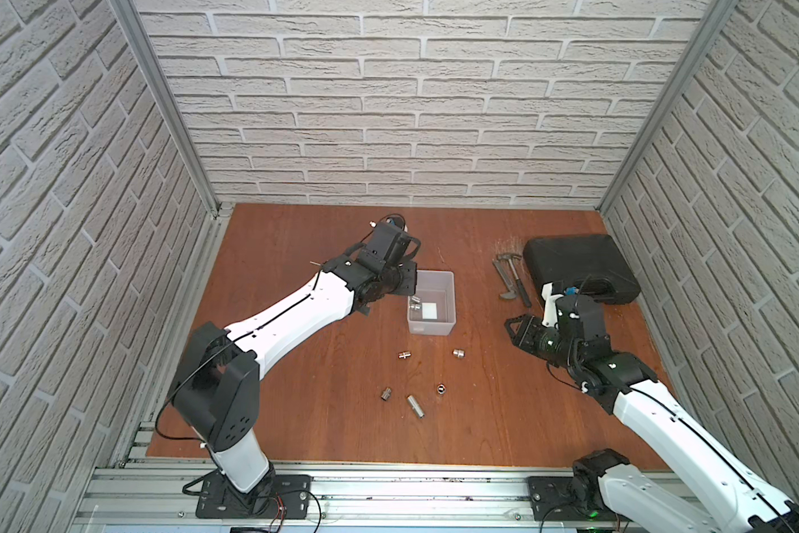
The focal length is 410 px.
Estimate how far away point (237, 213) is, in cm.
122.3
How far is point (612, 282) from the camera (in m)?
0.997
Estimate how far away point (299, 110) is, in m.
1.022
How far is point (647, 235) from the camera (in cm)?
106.8
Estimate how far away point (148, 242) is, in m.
0.940
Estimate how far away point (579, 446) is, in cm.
82.1
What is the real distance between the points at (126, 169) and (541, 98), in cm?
95.2
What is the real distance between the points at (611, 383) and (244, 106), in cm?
96.6
